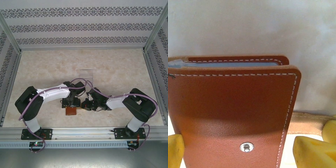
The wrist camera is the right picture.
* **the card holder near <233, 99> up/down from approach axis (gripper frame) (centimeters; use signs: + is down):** -3.3
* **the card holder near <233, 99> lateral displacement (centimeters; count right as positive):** -0.3
